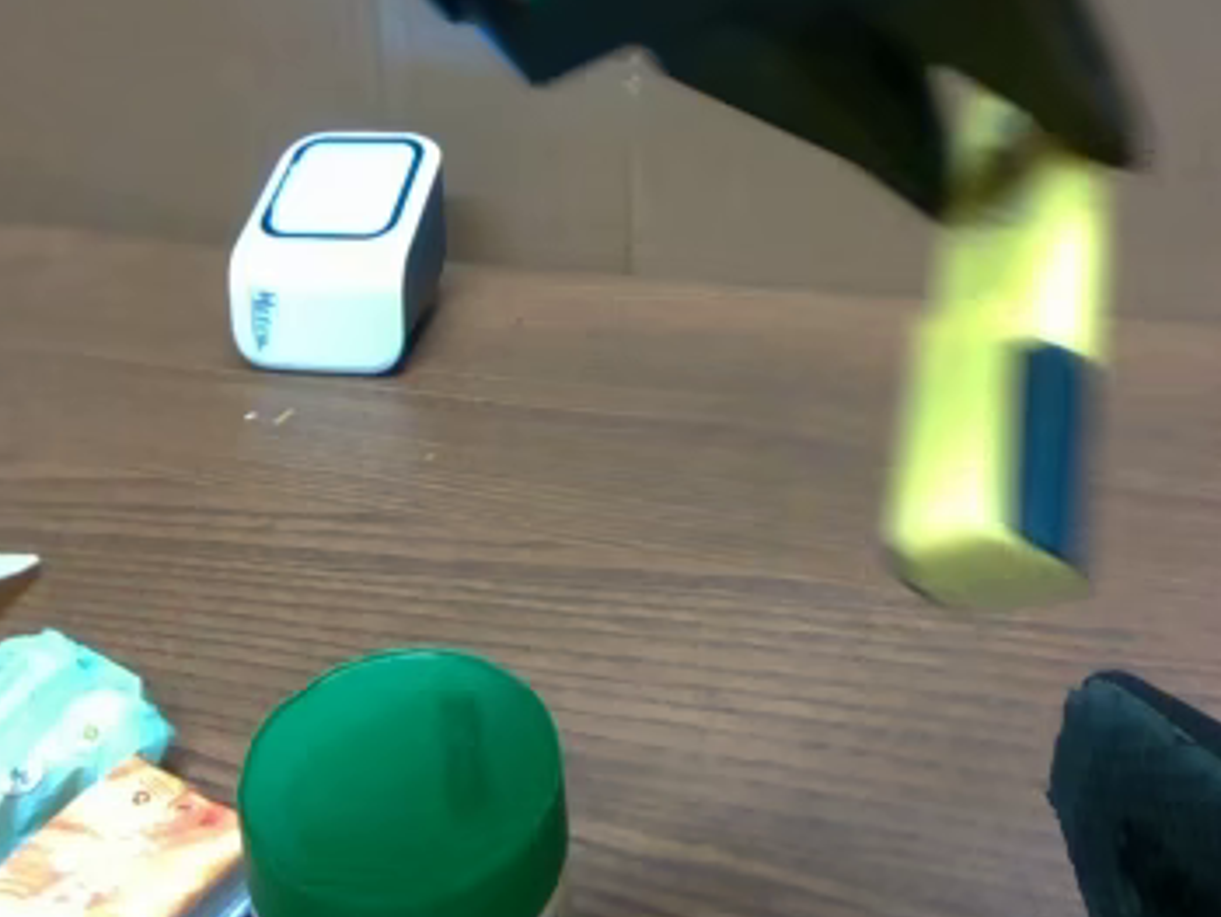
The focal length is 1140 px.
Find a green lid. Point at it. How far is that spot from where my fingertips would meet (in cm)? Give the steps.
Where the fingertips would meet: at (517, 724), depth ≈ 9.5 cm
Green lid: at (402, 765), depth ≈ 22.8 cm
Forward = object depth - fingertip depth = 22.8 - 9.5 = 13.3 cm
Right of the fingertips ≈ -2.3 cm
Down from the fingertips ≈ 5.7 cm
Straight-line distance = sqrt(forward^2 + right^2 + down^2) = sqrt(13.3^2 + (-2.3)^2 + 5.7^2) = 14.7 cm
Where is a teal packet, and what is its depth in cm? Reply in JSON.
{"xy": [61, 713], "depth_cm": 31.6}
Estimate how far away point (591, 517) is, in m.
0.442
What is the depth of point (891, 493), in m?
0.447
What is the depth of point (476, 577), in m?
0.412
